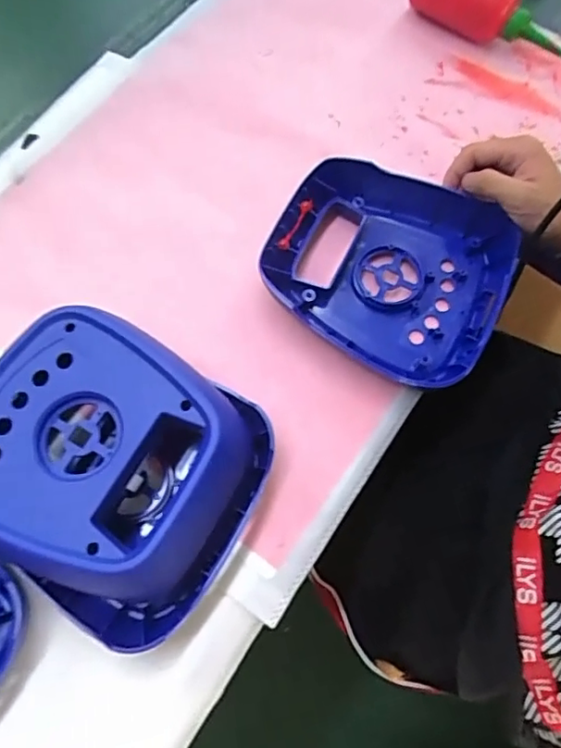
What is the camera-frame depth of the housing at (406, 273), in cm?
45.8
